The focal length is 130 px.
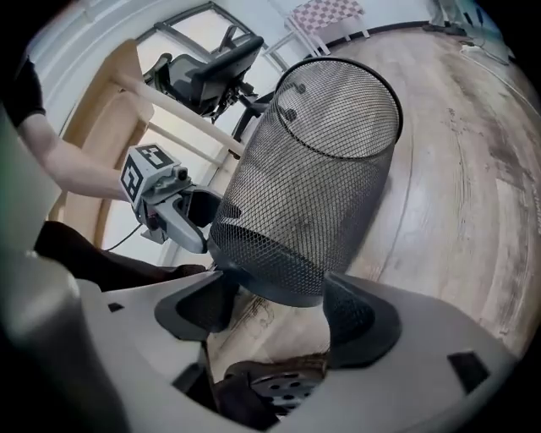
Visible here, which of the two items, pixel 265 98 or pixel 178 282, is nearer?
pixel 178 282

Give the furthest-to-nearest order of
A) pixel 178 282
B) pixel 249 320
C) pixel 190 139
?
pixel 190 139 → pixel 249 320 → pixel 178 282

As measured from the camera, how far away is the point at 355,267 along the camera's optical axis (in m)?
0.183

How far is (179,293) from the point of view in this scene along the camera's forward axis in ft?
0.141

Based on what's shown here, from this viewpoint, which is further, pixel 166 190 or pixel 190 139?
pixel 190 139

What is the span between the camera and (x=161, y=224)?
137 mm

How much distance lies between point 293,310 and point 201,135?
1593mm

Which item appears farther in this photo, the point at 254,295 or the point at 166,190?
the point at 254,295

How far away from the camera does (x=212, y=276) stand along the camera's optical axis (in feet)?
0.237

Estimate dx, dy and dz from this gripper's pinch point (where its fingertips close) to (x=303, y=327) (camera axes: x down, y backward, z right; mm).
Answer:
(160, -81, 67)

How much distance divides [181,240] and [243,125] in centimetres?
83.0

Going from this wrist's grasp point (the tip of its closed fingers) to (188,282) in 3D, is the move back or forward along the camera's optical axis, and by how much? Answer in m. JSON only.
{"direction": "back", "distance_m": 0.052}

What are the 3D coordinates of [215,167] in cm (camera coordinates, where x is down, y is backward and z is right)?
(-41.9, -105.5, -49.9)

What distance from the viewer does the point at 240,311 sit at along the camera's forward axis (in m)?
0.292

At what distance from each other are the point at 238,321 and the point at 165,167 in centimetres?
39.2

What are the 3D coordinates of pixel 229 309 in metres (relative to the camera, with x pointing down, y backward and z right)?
(0.276, -0.306, -0.121)

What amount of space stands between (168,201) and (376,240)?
331mm

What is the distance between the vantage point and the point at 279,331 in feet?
0.690

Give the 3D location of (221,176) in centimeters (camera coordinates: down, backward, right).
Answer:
(-28.5, -91.7, -38.0)

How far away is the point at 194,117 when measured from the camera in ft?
1.153

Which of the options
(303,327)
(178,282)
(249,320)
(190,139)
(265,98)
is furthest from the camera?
(190,139)

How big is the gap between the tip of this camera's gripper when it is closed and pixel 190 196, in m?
0.188

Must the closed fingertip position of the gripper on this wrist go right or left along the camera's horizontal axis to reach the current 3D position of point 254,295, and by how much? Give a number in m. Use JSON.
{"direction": "left", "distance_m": 0.038}

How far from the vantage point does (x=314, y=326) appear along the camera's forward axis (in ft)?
0.585

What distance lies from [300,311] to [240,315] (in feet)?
0.593

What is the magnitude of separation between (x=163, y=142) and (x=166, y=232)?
142.2 cm

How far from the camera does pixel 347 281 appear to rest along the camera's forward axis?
62mm
